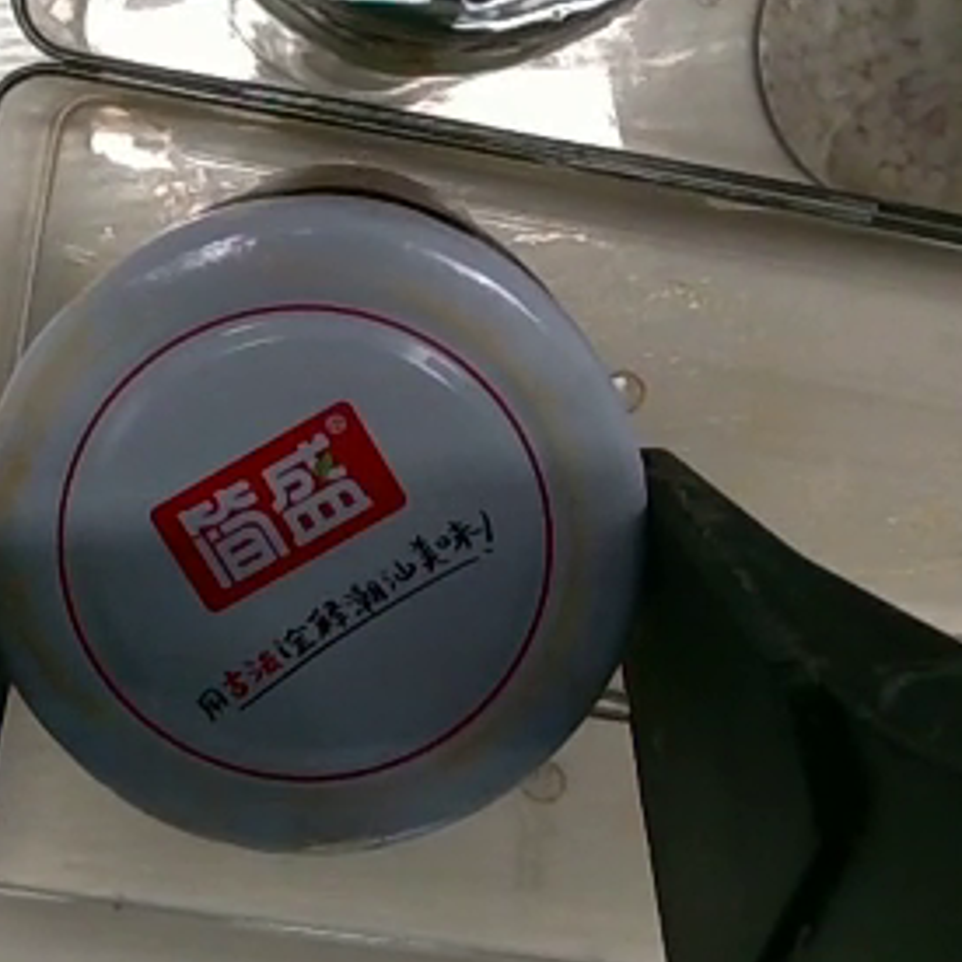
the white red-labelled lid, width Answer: around 5.9 cm
